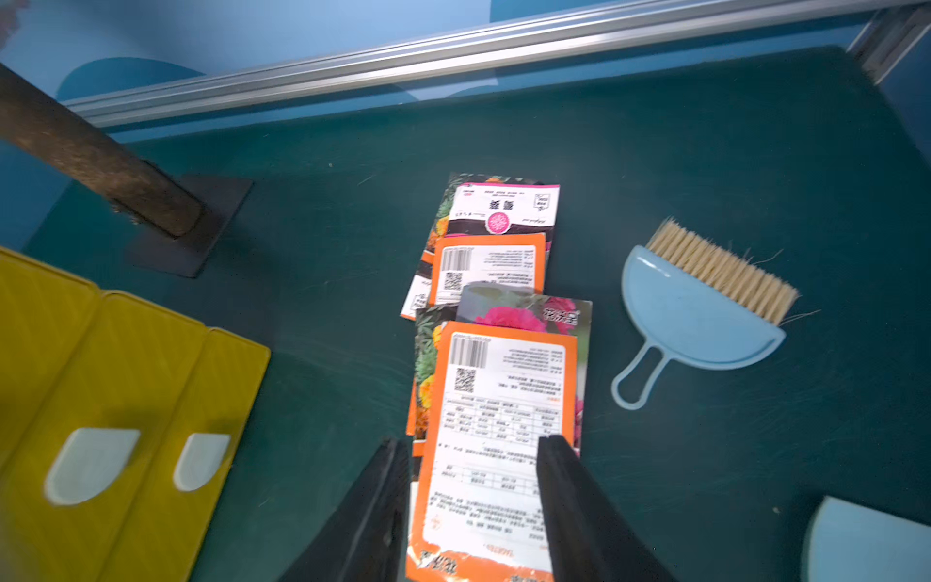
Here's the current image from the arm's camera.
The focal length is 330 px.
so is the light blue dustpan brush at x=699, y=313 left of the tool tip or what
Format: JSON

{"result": false}

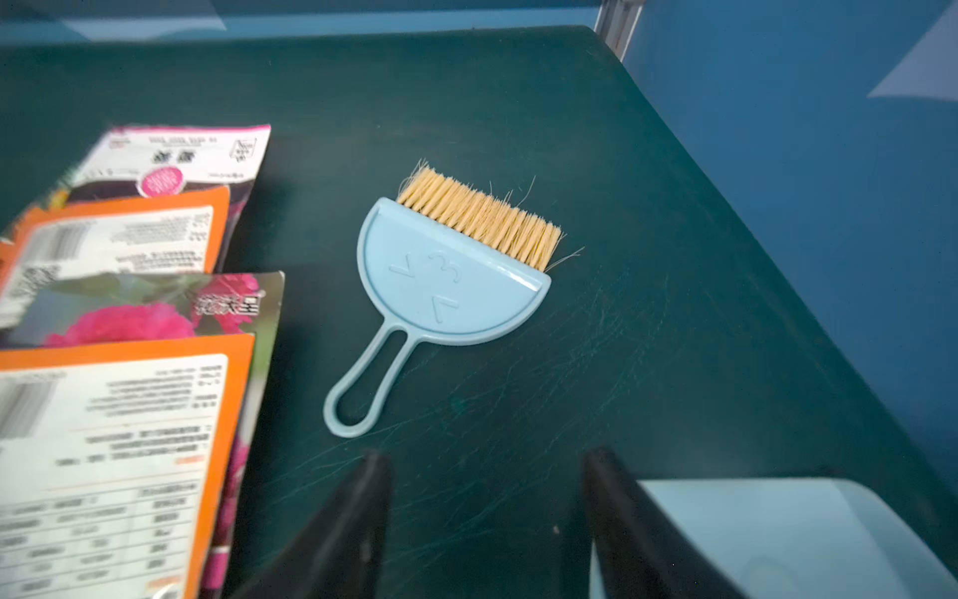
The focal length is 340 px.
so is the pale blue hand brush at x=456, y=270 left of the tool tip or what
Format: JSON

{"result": true}

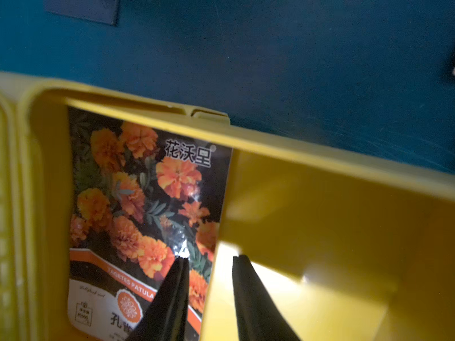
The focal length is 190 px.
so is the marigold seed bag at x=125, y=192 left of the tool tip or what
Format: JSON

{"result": true}

